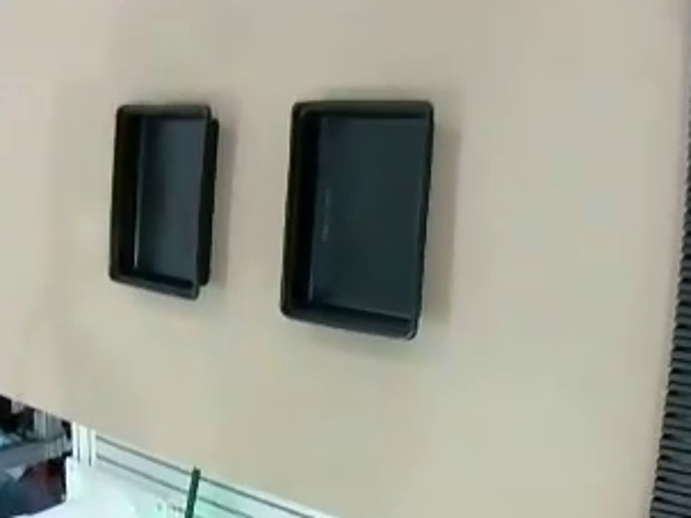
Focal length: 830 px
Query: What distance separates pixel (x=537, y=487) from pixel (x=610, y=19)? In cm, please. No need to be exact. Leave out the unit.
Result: 37
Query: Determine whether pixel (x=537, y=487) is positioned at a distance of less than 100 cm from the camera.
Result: yes
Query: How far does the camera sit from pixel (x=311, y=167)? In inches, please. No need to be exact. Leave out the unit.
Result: 28
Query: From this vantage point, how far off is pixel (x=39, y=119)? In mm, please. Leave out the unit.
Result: 981
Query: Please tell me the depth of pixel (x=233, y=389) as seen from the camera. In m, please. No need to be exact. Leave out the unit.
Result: 0.81
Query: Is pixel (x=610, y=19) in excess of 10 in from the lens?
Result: yes
